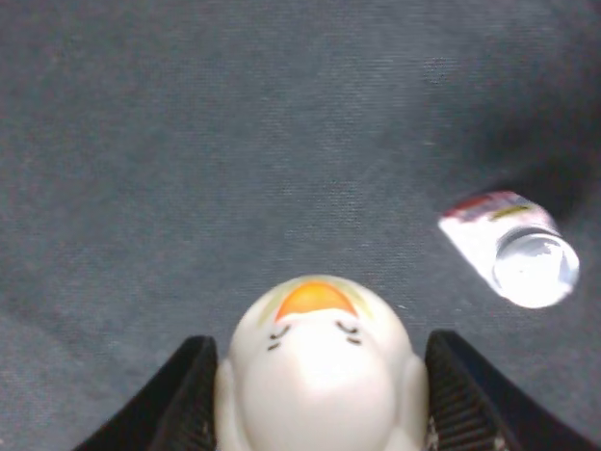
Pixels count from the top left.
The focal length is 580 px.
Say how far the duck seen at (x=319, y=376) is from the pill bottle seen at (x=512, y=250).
The distance of the duck seen at (x=319, y=376) from the pill bottle seen at (x=512, y=250) is about 16.6 cm.
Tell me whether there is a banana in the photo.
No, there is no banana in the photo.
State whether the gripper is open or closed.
The gripper is partly open, with its dark ridged fingers on either side of a white object.
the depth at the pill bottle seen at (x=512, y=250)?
The pill bottle seen at (x=512, y=250) appears at a camera distance of 24.1 cm.
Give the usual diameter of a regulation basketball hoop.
About 46 centimetres (18 inches).
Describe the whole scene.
A white, rounded figure with an orange patch and small closed eyes sits between two dark ridged gripper fingers at the bottom of the view. To the right, a small bottle-like container with a clear or whitish end and a partly red label lies on a dark, fabric-like surface. The rest of the surface is mostly empty.
